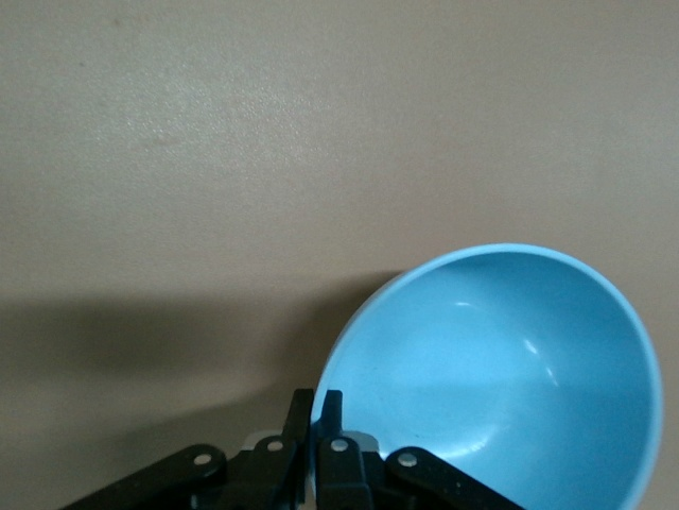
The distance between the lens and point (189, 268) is 6.6 inches.
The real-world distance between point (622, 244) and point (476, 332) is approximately 5.5 inches.
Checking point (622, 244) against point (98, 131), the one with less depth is point (98, 131).
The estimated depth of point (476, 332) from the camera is 7.3 inches.
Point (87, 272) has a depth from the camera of 6.2 inches.
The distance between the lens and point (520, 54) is 8.5 inches.
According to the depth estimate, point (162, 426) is 6.7 inches from the camera.
